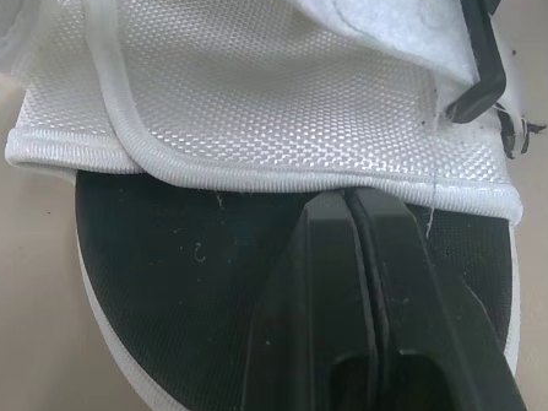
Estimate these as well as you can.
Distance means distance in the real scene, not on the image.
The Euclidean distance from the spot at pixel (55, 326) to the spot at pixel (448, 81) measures 10 centimeters.
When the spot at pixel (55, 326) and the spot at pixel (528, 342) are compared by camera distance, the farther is the spot at pixel (55, 326).
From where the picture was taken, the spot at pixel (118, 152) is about 11 centimeters away.
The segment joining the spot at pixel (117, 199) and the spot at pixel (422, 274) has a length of 7 centimeters.
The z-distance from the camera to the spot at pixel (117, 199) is 11 centimeters.
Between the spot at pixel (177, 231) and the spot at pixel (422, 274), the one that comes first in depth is the spot at pixel (422, 274).
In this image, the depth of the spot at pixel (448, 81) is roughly 9 centimeters.
